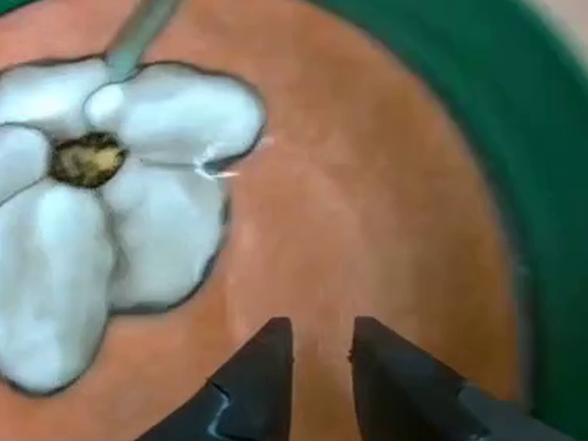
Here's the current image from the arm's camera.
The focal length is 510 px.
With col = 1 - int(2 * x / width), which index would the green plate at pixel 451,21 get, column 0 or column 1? column 0
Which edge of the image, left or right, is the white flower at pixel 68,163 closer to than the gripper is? left
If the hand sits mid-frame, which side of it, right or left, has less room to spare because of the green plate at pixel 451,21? right
